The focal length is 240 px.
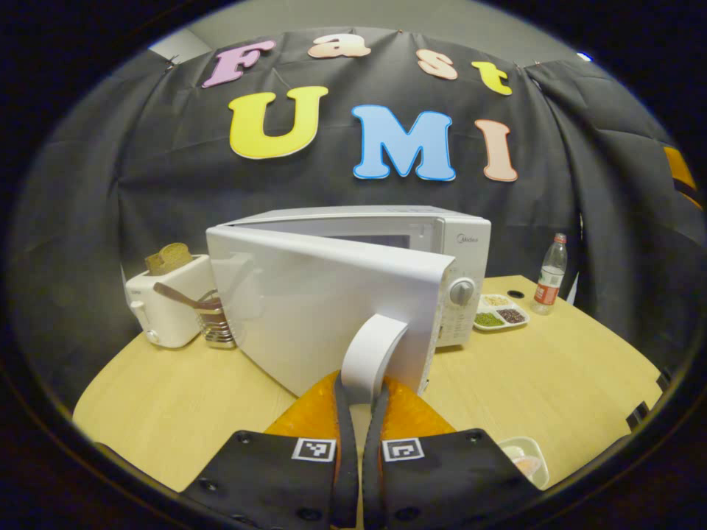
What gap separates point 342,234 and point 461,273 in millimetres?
199

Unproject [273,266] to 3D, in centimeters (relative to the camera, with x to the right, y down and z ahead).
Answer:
(-6.8, 0.1, 19.3)

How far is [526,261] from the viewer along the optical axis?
33.46 inches

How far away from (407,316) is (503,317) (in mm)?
495

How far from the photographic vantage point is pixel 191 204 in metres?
0.66

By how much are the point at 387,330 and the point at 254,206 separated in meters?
0.74

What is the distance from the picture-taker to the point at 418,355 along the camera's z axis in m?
0.12

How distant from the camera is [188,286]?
442mm

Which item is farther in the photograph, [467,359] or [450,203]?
[450,203]

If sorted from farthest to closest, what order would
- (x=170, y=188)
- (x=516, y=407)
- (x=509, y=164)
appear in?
(x=509, y=164) → (x=170, y=188) → (x=516, y=407)

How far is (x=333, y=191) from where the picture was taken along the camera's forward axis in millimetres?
765

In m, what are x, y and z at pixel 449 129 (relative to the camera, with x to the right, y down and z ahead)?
(0.361, -0.594, 0.704)

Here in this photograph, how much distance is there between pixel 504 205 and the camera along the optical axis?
78.8cm

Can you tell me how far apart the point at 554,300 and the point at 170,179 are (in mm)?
1280

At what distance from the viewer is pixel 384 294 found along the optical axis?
5.00 inches

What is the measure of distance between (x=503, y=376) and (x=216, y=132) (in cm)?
108.5

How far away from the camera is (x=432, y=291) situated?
11.0 centimetres

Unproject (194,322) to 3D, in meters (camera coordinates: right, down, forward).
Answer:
(-0.374, 0.150, 0.443)

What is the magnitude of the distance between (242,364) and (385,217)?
15.49 inches

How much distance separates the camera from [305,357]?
205mm

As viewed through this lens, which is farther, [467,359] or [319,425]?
[467,359]

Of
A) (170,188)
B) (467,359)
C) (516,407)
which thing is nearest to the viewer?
(516,407)
